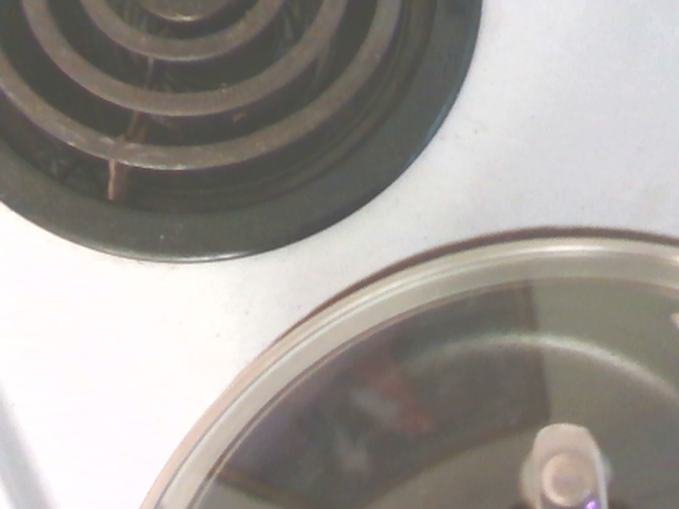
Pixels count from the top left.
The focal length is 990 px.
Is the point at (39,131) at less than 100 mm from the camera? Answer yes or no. no
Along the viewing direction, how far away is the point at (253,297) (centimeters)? about 30.5 cm
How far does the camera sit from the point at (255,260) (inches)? about 12.1 in
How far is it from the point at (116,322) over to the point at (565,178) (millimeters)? about 145 mm
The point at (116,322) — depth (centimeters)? about 30.5 cm
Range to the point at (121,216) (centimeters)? about 30.5 cm
